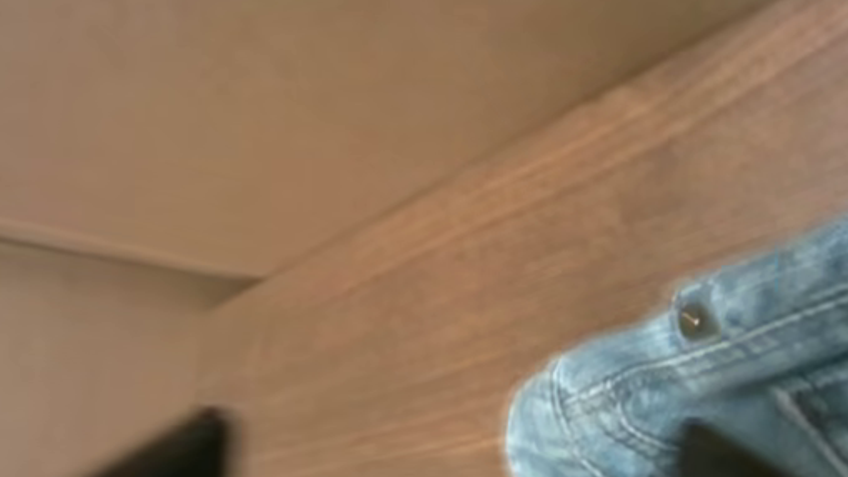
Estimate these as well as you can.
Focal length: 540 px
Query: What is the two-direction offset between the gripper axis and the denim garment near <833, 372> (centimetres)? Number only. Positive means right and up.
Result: [14.2, -5.8]
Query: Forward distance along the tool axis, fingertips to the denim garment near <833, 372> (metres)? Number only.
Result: 0.089
